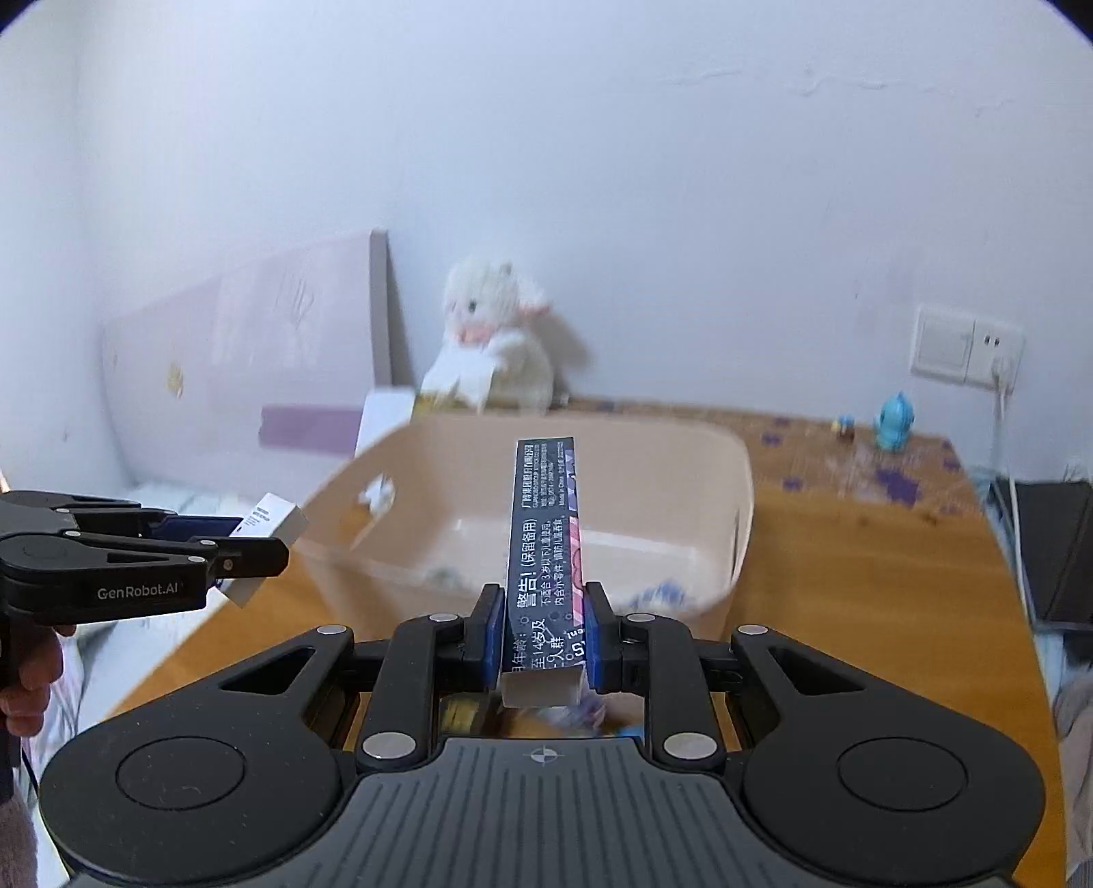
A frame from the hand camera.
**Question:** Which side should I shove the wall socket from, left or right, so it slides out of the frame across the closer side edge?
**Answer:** Left.

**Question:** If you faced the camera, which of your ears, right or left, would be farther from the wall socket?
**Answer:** Right.

